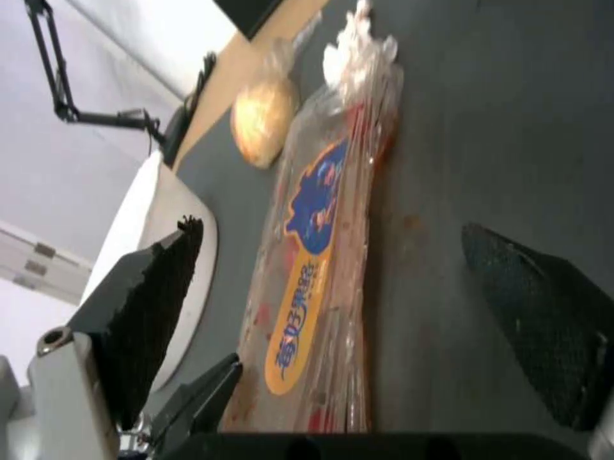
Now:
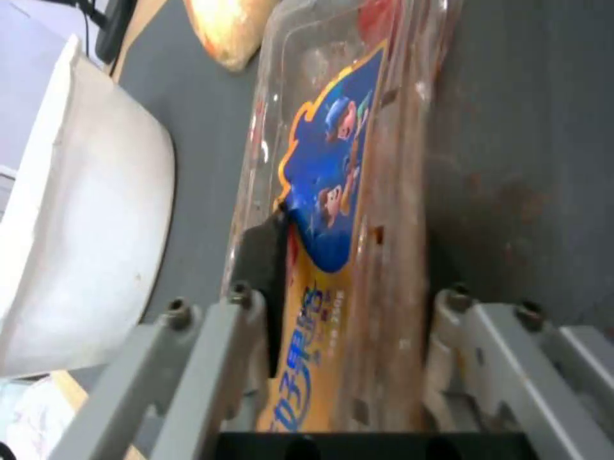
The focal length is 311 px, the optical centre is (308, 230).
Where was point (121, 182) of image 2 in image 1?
hidden
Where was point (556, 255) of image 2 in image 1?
[426, 248]
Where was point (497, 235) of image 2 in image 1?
[401, 243]
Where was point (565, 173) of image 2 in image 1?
[430, 206]
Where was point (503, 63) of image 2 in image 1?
[406, 154]
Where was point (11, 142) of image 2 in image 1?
[81, 235]
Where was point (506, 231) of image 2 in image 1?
[405, 240]
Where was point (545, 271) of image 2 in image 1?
[421, 257]
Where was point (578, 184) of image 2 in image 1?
[435, 210]
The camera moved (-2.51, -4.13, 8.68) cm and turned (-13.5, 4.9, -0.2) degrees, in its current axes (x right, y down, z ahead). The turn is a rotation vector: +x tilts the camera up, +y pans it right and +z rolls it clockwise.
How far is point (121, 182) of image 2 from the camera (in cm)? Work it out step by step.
Same point in image 1: hidden, so can't triangulate
Depth by eye: about 23.0 cm
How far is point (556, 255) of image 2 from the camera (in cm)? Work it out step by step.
Same point in image 1: (426, 248)
Lens distortion: small
Without the rotation = (426, 248) rotated by (13.5, -4.9, 0.2) degrees = (398, 175)
Shift in x = 398 - 556 = -158 px
Pixels from centre = 398 - 308 = 90 px
Depth = (focal length * move right - pixels from centre * move ahead) / shift = (311 * (-2.51) - 90 * 8.68) / (-158) = (-780.61 - 781.2) / (-158) = -1561.81 / (-158) = 9.9 cm
